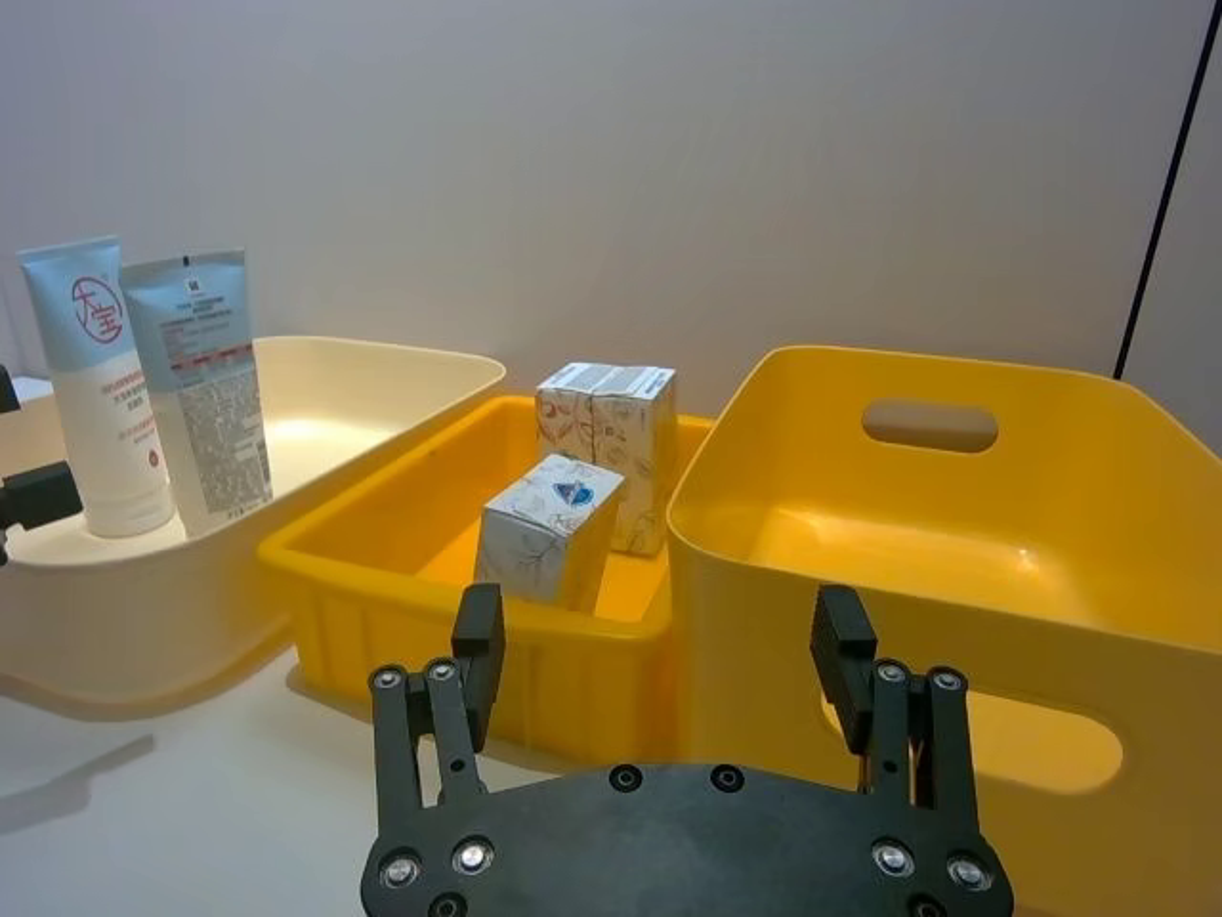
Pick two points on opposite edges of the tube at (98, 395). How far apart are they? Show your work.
True span: about 17.3 cm
Opposite edges: (67, 246), (127, 534)
Span in pixels = sqrt((127 - 67)^2 + (534 - 246)^2) = 294 px
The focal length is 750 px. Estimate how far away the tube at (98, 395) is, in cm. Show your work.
Depth = focal length * true span / span in pixels = 750 * 17.3 / 294 = 44.1 cm
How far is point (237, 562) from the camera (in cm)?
32.6
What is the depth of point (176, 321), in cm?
37.7
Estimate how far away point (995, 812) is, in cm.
22.7
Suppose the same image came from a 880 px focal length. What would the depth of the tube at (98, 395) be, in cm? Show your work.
Depth = focal length * true span / span in pixels = 880 * 17.3 / 294 = 51.8 cm
